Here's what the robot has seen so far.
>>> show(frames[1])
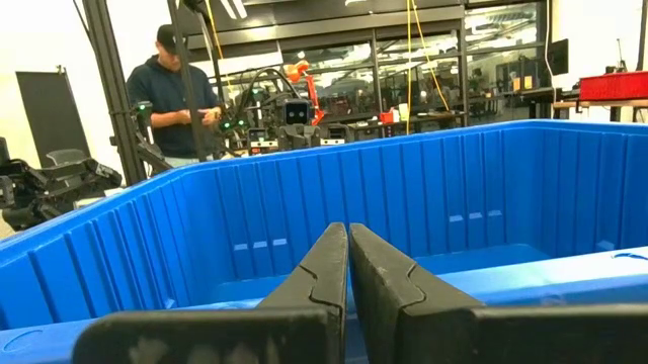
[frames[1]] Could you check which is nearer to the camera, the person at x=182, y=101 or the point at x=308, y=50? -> person at x=182, y=101
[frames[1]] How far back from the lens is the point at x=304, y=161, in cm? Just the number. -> 49.8
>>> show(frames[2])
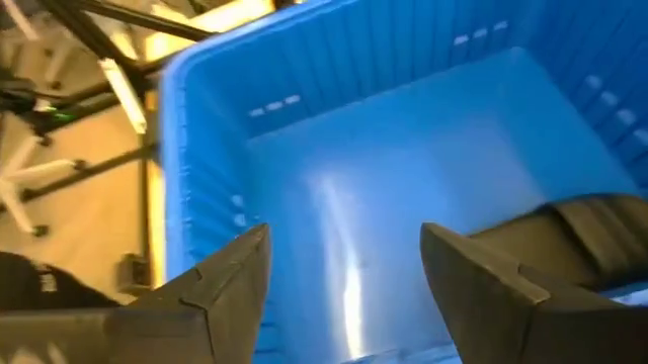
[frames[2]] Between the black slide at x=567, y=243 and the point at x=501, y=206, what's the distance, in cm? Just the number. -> 8.5
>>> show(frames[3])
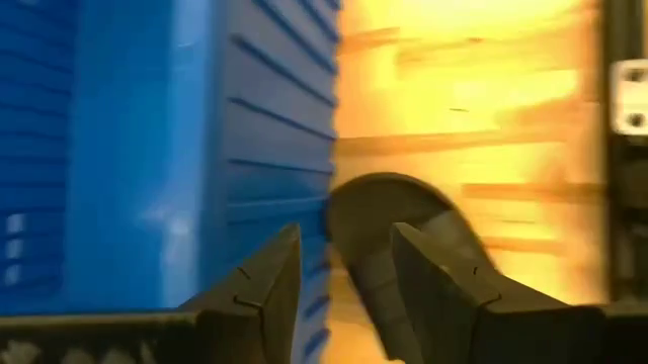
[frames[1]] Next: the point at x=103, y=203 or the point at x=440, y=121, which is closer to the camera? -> point at x=103, y=203
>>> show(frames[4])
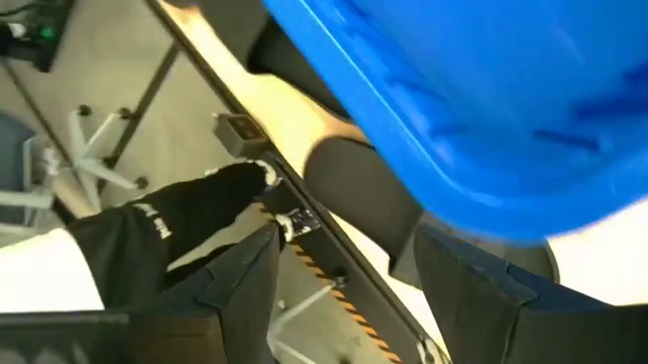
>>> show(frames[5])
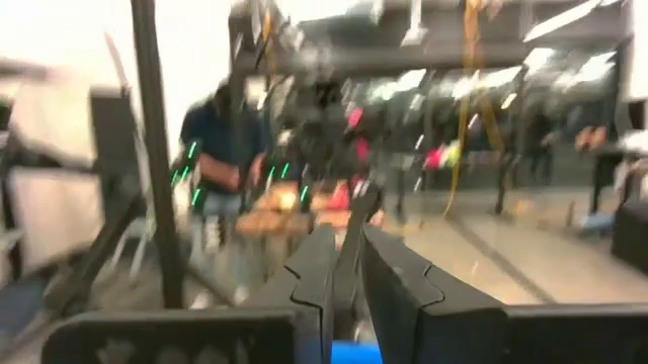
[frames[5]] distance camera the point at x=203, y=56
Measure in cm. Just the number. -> 416.5
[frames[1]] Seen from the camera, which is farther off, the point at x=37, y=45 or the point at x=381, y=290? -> point at x=37, y=45
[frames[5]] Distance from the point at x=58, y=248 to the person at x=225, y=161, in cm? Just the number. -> 206.3
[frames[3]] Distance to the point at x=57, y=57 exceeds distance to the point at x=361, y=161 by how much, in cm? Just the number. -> 11.6
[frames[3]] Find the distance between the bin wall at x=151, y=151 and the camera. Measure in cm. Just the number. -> 38.9
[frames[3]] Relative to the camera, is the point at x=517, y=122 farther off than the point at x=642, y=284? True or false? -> True
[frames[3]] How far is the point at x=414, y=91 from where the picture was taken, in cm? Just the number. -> 29.6
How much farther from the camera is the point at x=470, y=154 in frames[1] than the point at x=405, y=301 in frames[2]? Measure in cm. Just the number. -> 9.6
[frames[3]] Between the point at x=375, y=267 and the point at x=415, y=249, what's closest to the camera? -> point at x=415, y=249
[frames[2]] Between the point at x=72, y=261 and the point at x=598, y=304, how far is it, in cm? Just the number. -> 192.6
